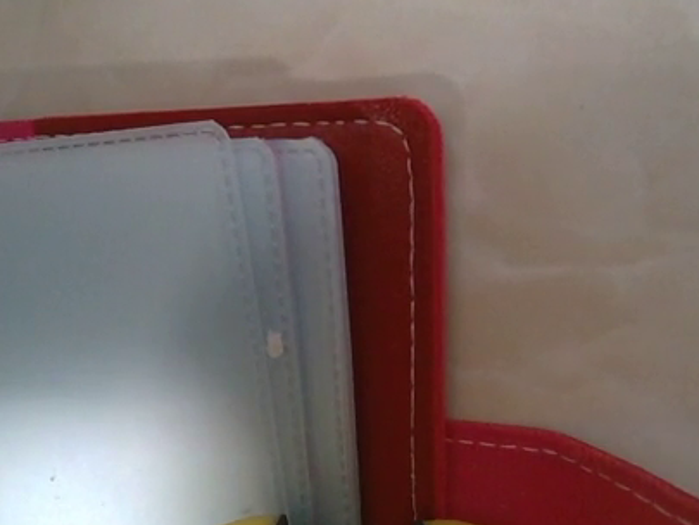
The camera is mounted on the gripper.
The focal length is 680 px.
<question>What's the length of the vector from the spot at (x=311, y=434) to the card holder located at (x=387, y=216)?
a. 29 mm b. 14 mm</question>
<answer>a. 29 mm</answer>
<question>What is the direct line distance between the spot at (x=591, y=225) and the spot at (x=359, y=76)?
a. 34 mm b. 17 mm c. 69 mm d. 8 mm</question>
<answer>a. 34 mm</answer>
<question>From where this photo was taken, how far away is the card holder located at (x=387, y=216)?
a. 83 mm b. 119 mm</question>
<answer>a. 83 mm</answer>
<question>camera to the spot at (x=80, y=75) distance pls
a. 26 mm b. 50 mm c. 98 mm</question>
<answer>c. 98 mm</answer>
